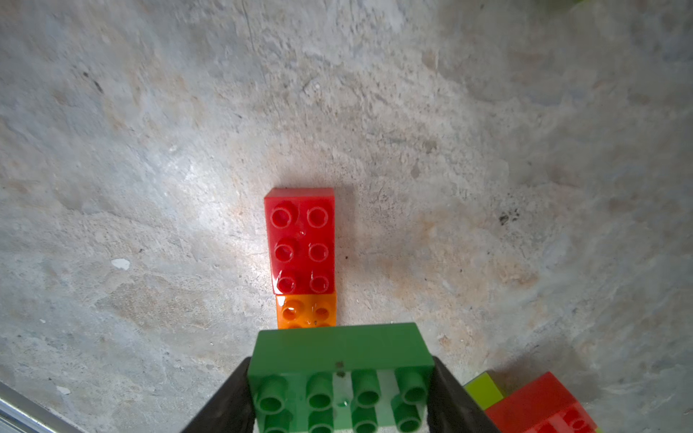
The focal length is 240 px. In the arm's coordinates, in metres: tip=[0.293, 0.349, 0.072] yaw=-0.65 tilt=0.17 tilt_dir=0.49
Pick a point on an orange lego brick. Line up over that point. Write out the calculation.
Orange lego brick: pixel (301, 310)
Where the gripper would land: (338, 367)
Error right in the picture ~ -0.015 m
Error up in the picture ~ 0.002 m
Picture right, in the arm's axes = (cos(yaw), sin(yaw)) = (cos(-0.65), sin(-0.65)) = (0.796, -0.605)
Picture up, in the arm's axes = (-sin(yaw), cos(yaw)) = (0.605, 0.796)
Move = error right * picture right + error up * picture up = -0.015 * (0.796, -0.605) + 0.002 * (0.605, 0.796) = (-0.011, 0.011) m
New position = tip + move = (0.293, 0.349) + (-0.011, 0.011) = (0.282, 0.360) m
Distance to move = sqrt((-0.011)**2 + 0.011**2) = 0.016 m
Lined up before the move (within 0.02 m)? 0.016 < 0.02, so yes
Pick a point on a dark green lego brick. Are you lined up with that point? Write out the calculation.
Dark green lego brick: pixel (311, 366)
Where the gripper would land: (338, 367)
Error right in the picture ~ -0.010 m
Error up in the picture ~ 0.011 m
Picture right, in the arm's axes = (cos(yaw), sin(yaw)) = (cos(-0.65), sin(-0.65)) = (0.796, -0.605)
Picture up, in the arm's axes = (-sin(yaw), cos(yaw)) = (0.605, 0.796)
Move = error right * picture right + error up * picture up = -0.010 * (0.796, -0.605) + 0.011 * (0.605, 0.796) = (-0.001, 0.015) m
New position = tip + move = (0.293, 0.349) + (-0.001, 0.015) = (0.292, 0.364) m
Distance to move = sqrt((-0.001)**2 + 0.015**2) = 0.015 m
Lined up (within 0.02 m)? 0.015 < 0.02, so yes
